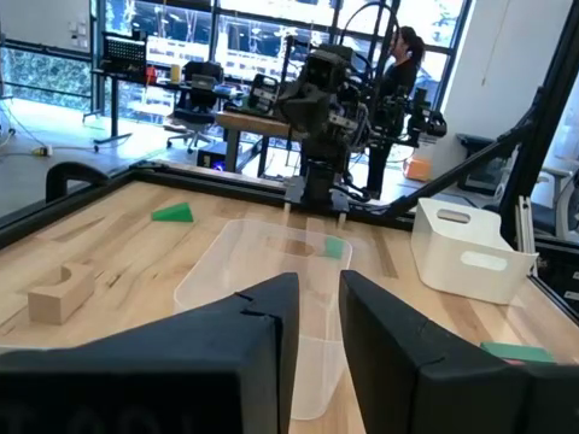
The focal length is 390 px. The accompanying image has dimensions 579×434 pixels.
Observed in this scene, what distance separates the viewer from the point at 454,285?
0.54 metres

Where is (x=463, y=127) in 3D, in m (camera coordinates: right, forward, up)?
(1.774, 4.002, 0.915)

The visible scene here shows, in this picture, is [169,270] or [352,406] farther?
[169,270]

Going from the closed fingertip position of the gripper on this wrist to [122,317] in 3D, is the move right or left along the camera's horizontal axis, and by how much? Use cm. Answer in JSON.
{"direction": "left", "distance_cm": 17.1}

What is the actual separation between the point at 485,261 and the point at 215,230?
0.39m

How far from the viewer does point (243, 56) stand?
155.66 inches

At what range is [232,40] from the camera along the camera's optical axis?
392.1 cm

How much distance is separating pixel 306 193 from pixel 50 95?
4561mm

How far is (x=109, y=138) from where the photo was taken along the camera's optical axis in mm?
3895

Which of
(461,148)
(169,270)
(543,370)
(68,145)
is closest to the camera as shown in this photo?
(543,370)

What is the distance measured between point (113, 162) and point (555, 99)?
3.39 metres

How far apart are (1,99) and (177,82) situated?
7.237 feet

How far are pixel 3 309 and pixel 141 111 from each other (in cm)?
421.5

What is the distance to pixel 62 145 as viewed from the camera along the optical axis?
3640 millimetres

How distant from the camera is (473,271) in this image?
52.2 centimetres

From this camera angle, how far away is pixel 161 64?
3844 mm

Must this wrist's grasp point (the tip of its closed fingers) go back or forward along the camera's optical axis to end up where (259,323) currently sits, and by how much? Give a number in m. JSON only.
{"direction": "back", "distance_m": 0.043}

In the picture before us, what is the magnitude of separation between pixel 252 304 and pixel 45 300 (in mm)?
342

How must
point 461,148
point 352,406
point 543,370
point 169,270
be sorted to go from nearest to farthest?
1. point 543,370
2. point 352,406
3. point 169,270
4. point 461,148

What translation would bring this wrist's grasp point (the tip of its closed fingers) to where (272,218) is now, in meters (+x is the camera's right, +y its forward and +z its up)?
(-0.040, 0.595, 0.017)

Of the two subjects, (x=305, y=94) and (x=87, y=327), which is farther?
(x=305, y=94)

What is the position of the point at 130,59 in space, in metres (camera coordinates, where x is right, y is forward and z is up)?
(-1.533, 3.736, 1.520)

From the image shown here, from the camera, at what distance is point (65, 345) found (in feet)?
1.07

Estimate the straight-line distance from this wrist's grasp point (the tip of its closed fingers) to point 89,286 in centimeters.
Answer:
35.7

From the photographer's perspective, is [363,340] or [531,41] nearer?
[363,340]

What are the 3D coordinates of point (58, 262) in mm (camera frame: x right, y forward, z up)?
(-270, 447, -53)

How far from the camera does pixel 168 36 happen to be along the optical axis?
390.2 centimetres
